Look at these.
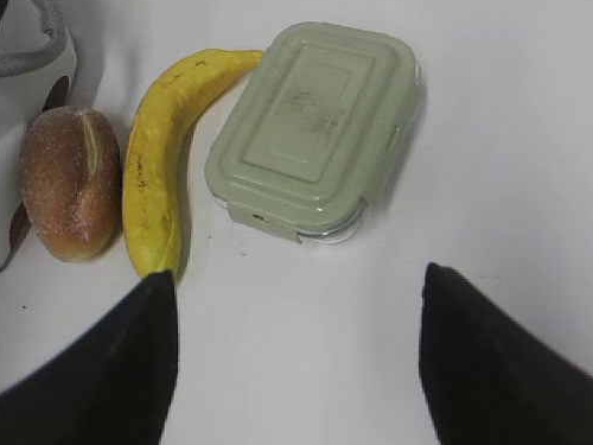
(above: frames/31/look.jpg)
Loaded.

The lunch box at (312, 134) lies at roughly 34.2 cm from the camera.
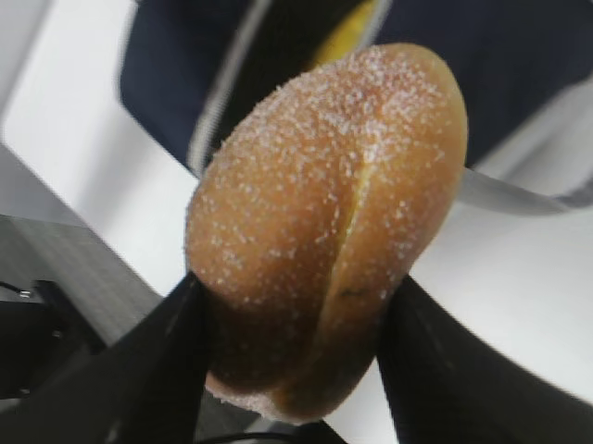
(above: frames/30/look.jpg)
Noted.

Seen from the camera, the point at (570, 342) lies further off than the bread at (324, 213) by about 20.4 cm.
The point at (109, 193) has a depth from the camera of 56.8 cm.
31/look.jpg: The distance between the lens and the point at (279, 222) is 33.1 cm.
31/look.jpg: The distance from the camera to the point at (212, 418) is 35.1 cm.
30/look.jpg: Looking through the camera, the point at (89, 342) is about 50.8 cm away.
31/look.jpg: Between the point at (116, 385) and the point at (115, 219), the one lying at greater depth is the point at (115, 219).
